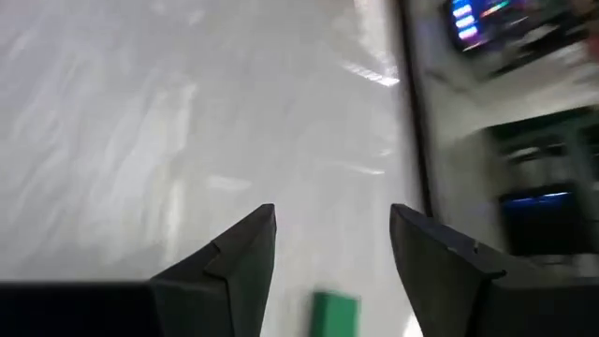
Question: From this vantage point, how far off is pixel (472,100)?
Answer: Maybe 2.62 m.

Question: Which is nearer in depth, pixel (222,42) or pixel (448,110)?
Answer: The nearer one is pixel (222,42).

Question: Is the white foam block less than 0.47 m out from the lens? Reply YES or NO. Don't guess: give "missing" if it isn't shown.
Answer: missing

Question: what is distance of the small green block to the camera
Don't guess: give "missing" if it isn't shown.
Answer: Looks like 0.20 m.

